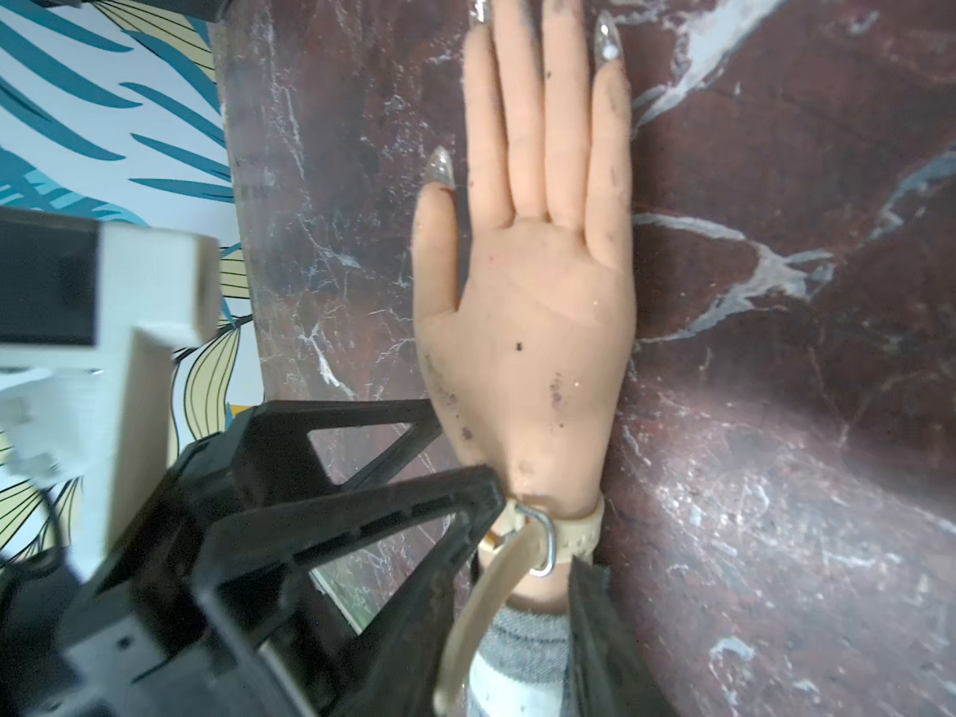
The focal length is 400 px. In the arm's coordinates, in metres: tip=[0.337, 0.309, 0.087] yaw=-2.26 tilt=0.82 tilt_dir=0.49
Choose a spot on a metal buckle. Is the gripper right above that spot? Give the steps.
Metal buckle: pixel (526, 511)
Going straight down, the gripper lands at: (655, 473)
Offset right in the picture ≈ -0.023 m
Offset up in the picture ≈ -0.006 m
Picture right, in the arm's axes = (cos(yaw), sin(yaw)) = (cos(-2.26), sin(-2.26)) = (-0.636, -0.772)
Picture up, in the arm's axes = (-sin(yaw), cos(yaw)) = (0.772, -0.636)
Move = offset right · picture right + offset up · picture up = -0.023 · (-0.636, -0.772) + (-0.006) · (0.772, -0.636) = (0.010, 0.022) m
Goal = tip + move = (0.337, 0.309) + (0.010, 0.022) = (0.347, 0.331) m
Length of the move = √(0.010² + 0.022²) = 0.024 m
Lined up (within 0.02 m)? 0.024 ≥ 0.02, so no
